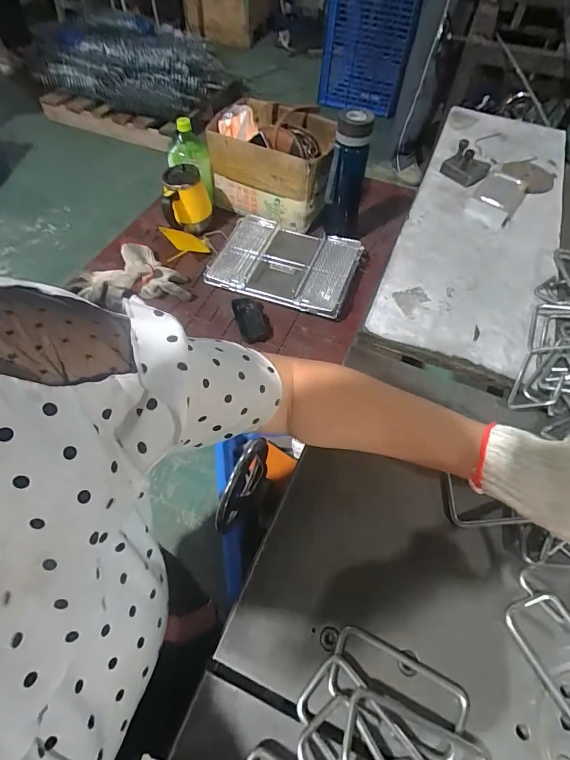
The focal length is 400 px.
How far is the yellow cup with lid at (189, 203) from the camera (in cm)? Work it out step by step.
Opposite edges: (187, 163), (187, 232)
Physical size ≈ 16.7 cm
Apparent size = 232 - 163 = 69 px
Depth = focal length * physical size / apparent size = 400 * 16.7 / 69 = 96.8 cm
